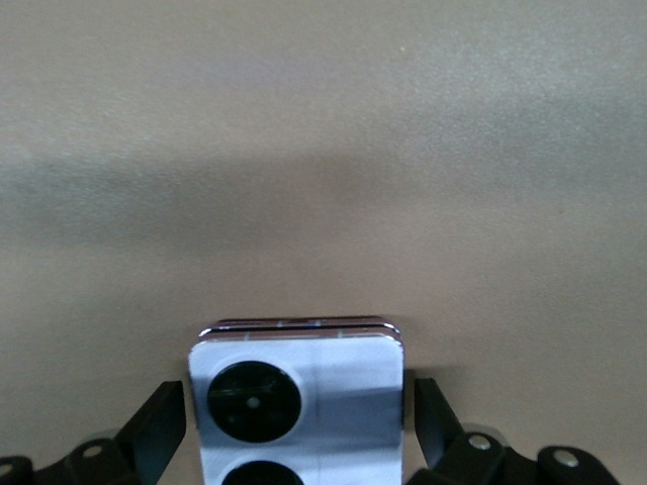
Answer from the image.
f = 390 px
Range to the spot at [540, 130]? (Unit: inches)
~5.0 inches
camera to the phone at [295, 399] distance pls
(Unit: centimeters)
~13.1 centimeters
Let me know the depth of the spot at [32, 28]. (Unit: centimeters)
~12.2 centimeters
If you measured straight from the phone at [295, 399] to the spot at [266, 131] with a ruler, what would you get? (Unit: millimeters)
~90 millimeters
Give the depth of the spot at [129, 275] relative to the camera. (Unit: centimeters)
~14.0 centimeters
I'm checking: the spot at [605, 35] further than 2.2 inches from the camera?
yes
